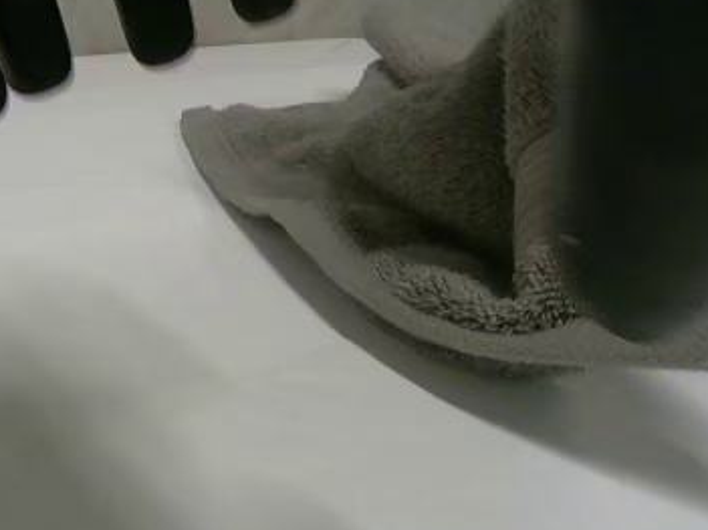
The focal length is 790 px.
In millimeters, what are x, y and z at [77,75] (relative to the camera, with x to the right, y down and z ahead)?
(-234, -161, 638)

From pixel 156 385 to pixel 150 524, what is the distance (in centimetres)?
5.2

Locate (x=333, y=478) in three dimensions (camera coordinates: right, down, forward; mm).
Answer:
(-6, 54, 205)

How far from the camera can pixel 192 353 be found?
242 millimetres

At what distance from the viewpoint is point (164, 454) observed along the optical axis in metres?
0.202

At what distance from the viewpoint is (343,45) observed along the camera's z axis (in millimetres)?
877

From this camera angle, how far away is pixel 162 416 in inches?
8.44

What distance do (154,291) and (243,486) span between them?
98mm

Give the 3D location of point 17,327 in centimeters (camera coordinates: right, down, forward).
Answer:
(-10.6, 2.0, 24.0)

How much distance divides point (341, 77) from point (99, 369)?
562mm

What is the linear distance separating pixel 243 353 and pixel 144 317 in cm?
3.7

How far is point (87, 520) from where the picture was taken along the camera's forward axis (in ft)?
0.586

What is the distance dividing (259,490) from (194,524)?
1.9cm

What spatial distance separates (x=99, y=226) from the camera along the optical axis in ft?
1.032

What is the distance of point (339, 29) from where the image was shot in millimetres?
904

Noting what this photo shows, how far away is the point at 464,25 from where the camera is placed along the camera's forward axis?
3.440 feet

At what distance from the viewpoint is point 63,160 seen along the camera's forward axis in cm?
38.8
